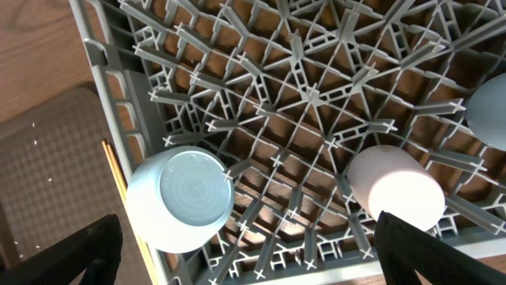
The physical width of the cup at x=396, y=189 comes out to 5.9 cm.
End to end, the cup at x=396, y=189 spans about 9.7 cm.
